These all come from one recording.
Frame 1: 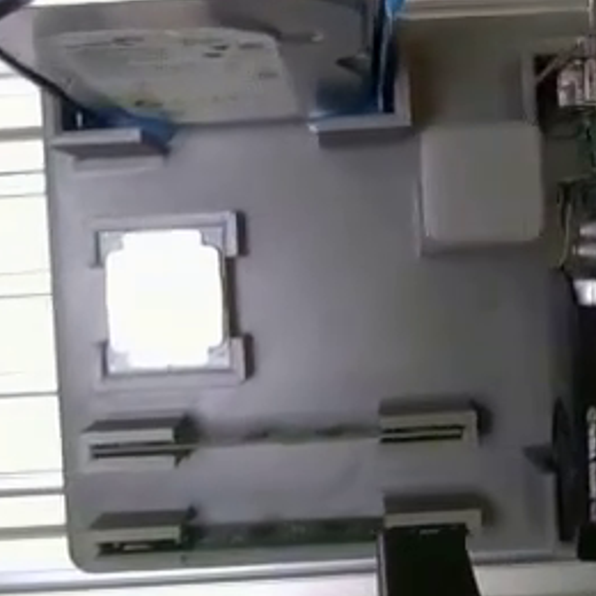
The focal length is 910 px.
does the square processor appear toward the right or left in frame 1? left
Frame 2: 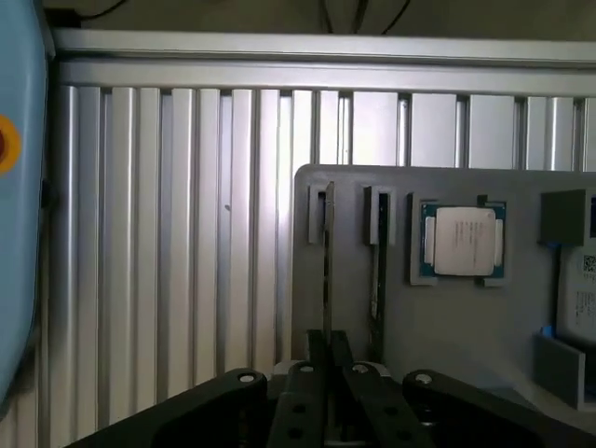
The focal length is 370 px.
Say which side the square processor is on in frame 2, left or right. right
